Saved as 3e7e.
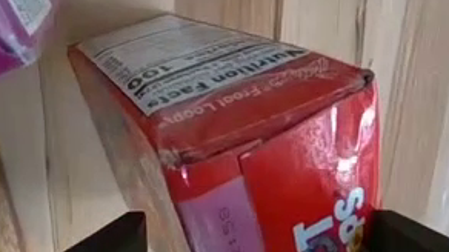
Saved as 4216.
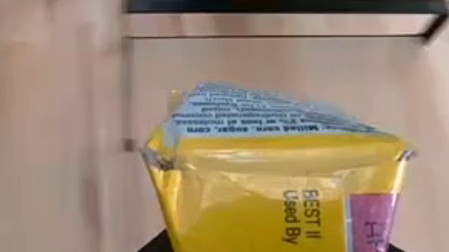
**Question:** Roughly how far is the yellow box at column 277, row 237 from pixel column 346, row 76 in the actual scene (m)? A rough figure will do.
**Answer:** 0.46

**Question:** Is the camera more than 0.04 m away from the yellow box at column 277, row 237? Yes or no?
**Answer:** Yes.

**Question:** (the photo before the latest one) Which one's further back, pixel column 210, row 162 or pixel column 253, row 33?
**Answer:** pixel column 253, row 33

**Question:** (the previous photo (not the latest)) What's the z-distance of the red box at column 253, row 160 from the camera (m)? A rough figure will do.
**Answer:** 0.09

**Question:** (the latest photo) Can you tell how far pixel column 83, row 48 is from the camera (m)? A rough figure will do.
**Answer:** 0.47

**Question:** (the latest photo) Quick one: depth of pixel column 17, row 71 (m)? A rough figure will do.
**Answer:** 0.45

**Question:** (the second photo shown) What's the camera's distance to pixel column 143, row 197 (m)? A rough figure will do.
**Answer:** 0.41

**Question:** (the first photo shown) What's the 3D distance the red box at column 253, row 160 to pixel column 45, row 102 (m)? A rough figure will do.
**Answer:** 0.13

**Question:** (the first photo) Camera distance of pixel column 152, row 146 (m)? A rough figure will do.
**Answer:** 0.09

